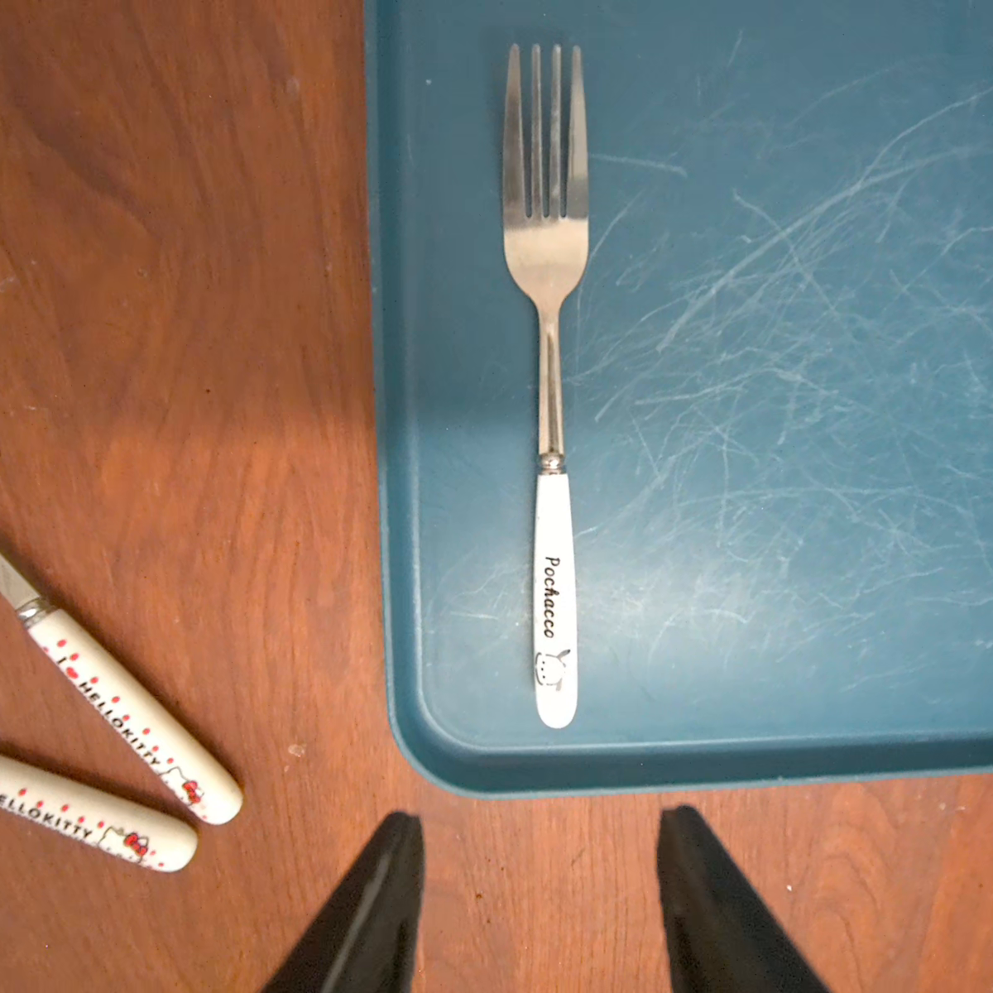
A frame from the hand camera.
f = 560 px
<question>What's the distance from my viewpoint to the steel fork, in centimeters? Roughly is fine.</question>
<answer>about 15 centimeters</answer>
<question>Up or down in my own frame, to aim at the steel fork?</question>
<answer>up</answer>
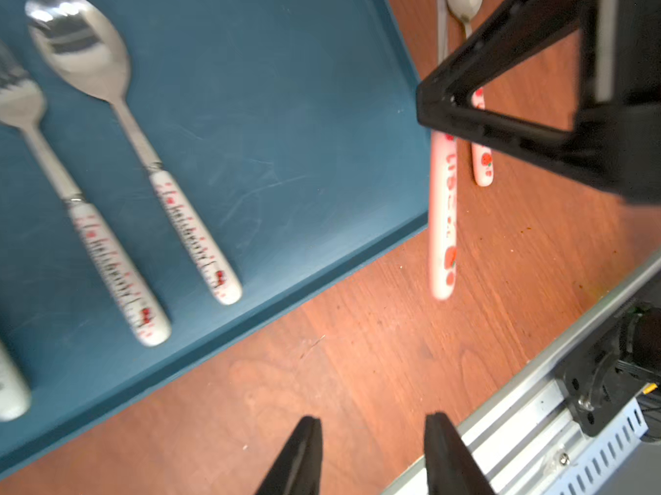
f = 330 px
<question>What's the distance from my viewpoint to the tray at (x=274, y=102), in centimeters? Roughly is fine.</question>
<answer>about 21 centimeters</answer>
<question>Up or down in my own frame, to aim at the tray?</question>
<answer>up</answer>
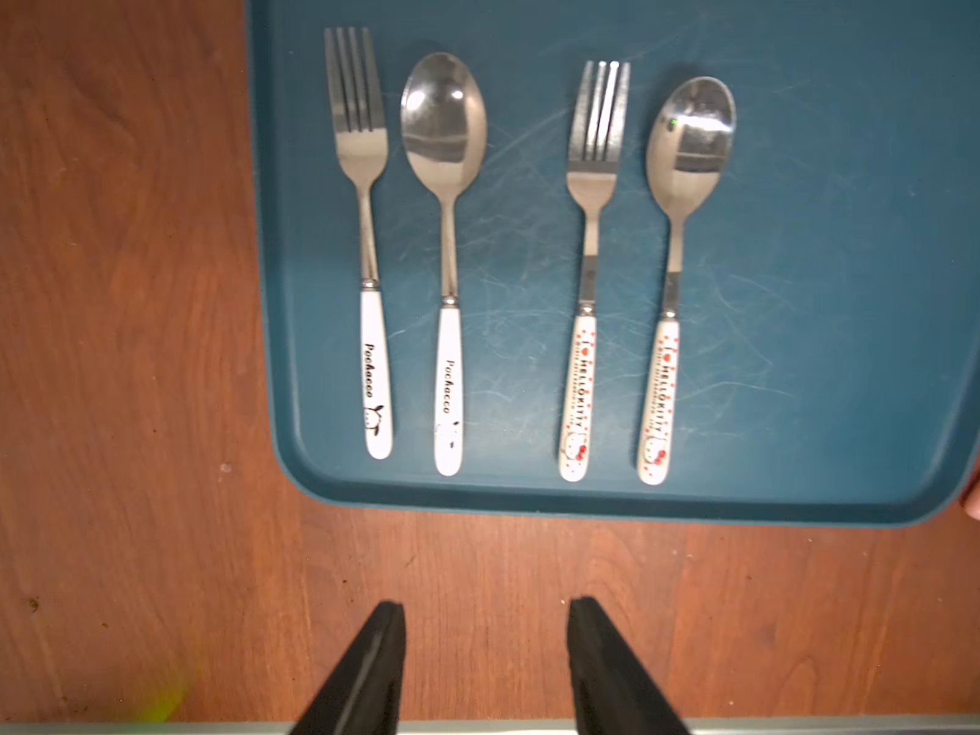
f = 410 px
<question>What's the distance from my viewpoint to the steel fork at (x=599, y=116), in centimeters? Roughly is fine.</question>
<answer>about 19 centimeters</answer>
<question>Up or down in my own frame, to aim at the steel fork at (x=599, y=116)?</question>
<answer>up</answer>
